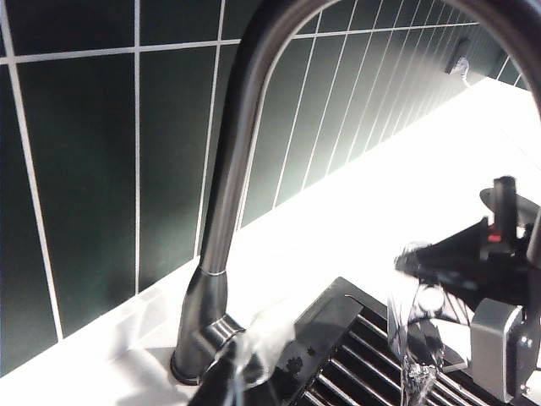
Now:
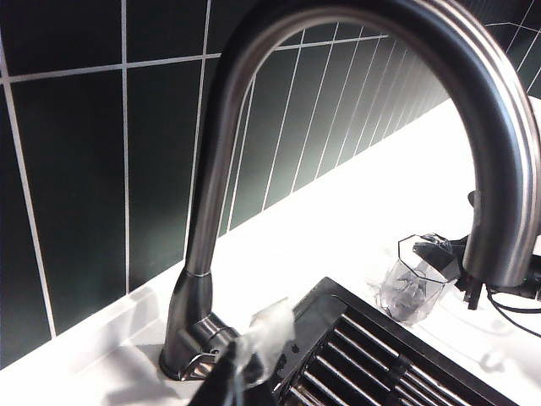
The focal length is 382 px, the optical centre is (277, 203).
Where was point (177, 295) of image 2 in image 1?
[190, 295]
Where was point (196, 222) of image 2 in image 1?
[213, 216]
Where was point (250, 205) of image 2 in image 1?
[262, 202]
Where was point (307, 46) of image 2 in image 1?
[321, 36]
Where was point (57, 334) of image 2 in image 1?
[63, 337]
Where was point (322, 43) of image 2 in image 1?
[336, 33]
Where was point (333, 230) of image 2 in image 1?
[345, 228]
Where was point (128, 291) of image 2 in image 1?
[138, 291]
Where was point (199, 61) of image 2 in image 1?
[214, 47]
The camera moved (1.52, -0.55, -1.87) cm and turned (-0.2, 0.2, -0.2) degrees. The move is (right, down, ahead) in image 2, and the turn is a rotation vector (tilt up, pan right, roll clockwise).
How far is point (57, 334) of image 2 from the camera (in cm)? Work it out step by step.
In image 1: (63, 337)
Lens distortion: small
Corrected for the turn = (63, 337) rotated by (0.2, -0.2, 0.2) degrees = (61, 335)
Parallax in x = 61 − 57 = 4 px, too small to triangulate
Depth ≈ 34.7 cm
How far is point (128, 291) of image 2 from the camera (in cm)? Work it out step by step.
In image 1: (138, 291)
Lens distortion: small
Corrected for the turn = (138, 291) rotated by (0.2, -0.2, 0.2) degrees = (136, 289)
Parallax in x = 136 − 128 = 8 px, too small to triangulate
Depth ≈ 40.2 cm
